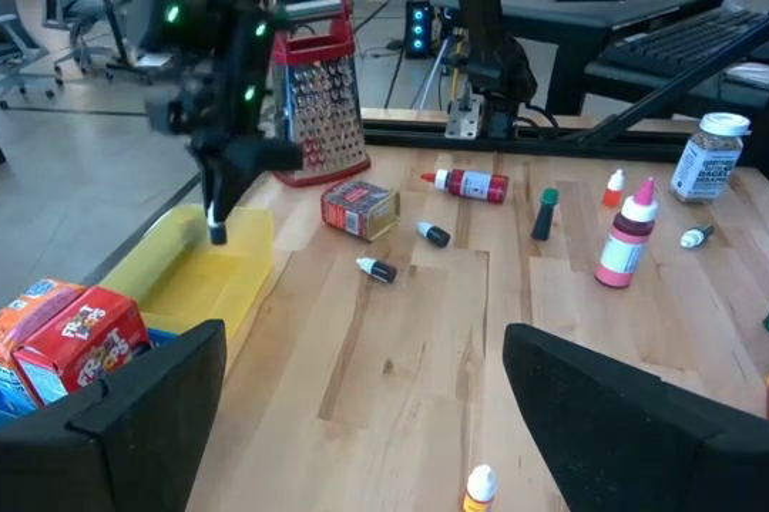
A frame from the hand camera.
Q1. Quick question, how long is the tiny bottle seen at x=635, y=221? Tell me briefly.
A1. The estimate for the length of the tiny bottle seen at x=635, y=221 is 9.9 cm.

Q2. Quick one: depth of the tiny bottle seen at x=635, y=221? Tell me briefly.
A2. The estimated depth of the tiny bottle seen at x=635, y=221 from the camera is 38.8 cm.

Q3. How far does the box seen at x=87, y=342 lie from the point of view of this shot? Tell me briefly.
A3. The box seen at x=87, y=342 has a depth from the camera of 30.2 cm.

